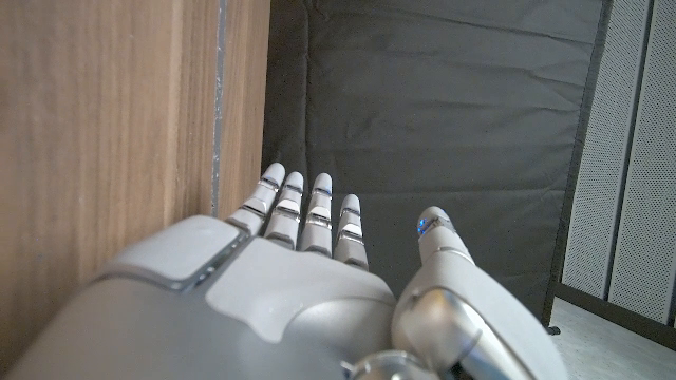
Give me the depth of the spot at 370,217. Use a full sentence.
Judging by eye, the spot at 370,217 is 56.0 cm from the camera.
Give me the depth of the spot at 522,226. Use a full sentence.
Judging by eye, the spot at 522,226 is 65.4 cm from the camera.
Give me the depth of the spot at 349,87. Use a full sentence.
Judging by eye, the spot at 349,87 is 51.9 cm from the camera.
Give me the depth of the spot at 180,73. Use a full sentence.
Judging by eye, the spot at 180,73 is 15.8 cm from the camera.
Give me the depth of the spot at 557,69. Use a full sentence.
Judging by eye, the spot at 557,69 is 60.7 cm from the camera.
